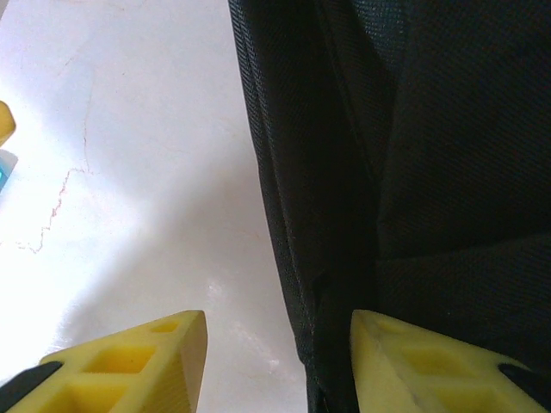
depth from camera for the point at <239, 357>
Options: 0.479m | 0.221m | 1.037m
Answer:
0.221m
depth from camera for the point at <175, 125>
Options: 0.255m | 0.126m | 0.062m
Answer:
0.255m
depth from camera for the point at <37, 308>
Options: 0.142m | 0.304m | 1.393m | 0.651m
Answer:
0.304m
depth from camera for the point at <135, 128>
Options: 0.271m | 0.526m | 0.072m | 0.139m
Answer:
0.271m
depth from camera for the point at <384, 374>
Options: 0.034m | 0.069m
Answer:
0.069m
